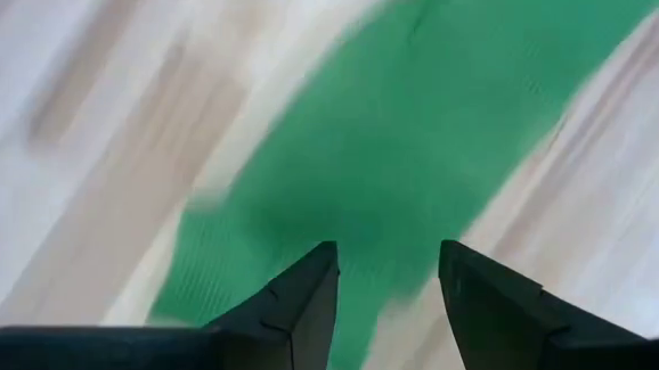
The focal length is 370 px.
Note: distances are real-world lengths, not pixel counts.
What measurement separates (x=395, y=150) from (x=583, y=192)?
9.3cm

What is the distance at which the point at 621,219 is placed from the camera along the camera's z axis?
0.17 metres

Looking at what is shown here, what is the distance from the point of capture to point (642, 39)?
6.75 inches

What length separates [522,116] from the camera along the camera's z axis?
0.563 ft

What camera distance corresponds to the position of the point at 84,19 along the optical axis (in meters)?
0.18

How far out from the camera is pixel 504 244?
170mm

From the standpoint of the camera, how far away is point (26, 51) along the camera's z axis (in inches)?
7.13

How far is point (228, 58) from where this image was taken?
0.584 ft

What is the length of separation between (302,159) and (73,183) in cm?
10.9

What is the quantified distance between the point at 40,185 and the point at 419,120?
18.2 cm

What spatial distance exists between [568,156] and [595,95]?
3.3 centimetres

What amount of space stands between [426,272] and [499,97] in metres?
0.09

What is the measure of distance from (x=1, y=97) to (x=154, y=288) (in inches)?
4.58

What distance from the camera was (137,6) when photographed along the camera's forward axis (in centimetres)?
18.0

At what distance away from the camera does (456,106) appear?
0.17m

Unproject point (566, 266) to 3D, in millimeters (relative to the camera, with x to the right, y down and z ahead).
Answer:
(113, 39, 169)

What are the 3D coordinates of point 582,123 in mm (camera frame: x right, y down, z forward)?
(121, -29, 171)

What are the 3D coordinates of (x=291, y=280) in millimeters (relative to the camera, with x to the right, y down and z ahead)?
(-8, 20, 78)
